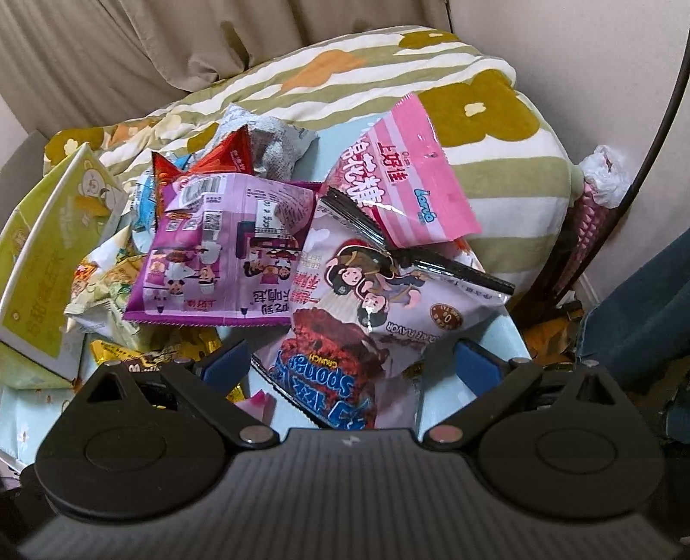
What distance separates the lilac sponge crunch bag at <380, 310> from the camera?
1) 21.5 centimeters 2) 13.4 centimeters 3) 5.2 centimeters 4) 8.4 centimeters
2
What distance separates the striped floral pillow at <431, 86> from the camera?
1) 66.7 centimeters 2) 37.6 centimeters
1
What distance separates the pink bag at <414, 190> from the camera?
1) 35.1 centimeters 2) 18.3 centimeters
2
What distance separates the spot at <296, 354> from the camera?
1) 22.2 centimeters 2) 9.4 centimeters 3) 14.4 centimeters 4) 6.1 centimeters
3
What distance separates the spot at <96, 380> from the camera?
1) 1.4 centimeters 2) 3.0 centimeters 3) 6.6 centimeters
3
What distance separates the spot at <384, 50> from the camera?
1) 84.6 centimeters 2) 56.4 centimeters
1
